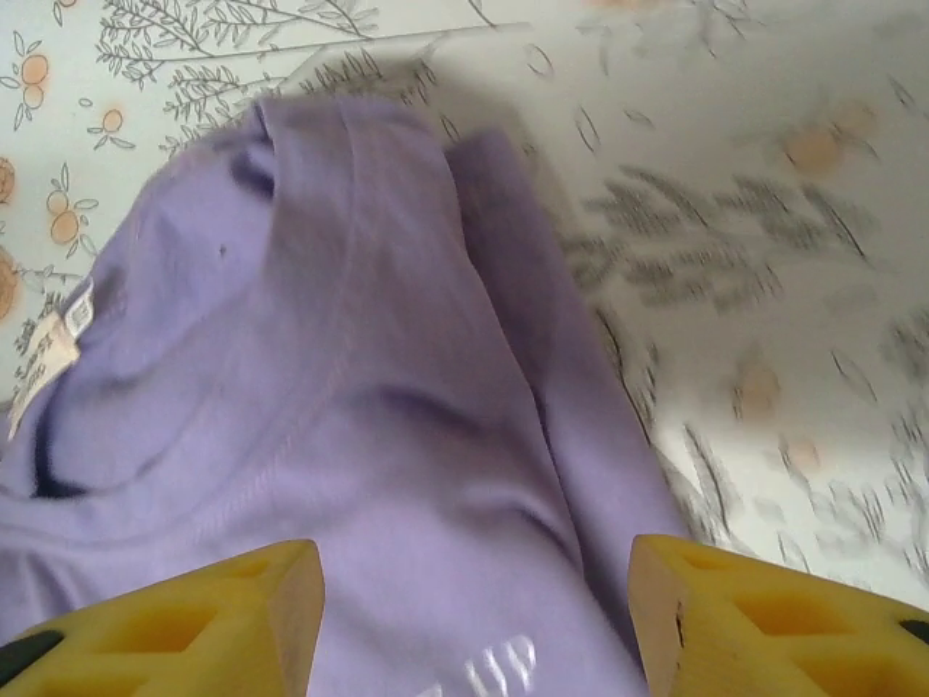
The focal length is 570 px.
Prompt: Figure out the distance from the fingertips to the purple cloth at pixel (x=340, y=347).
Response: Something like 59 mm.

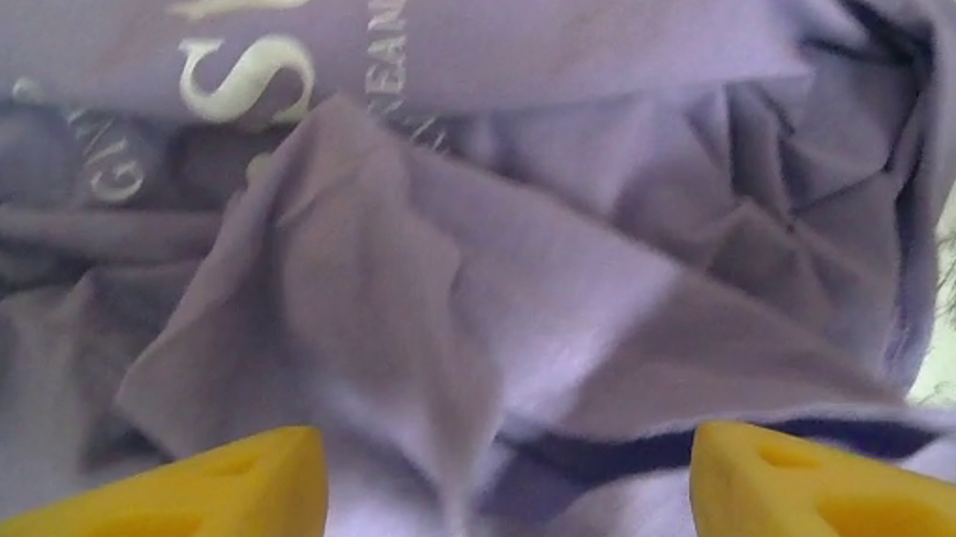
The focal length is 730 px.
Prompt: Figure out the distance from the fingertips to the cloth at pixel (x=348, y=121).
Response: Something like 94 mm.

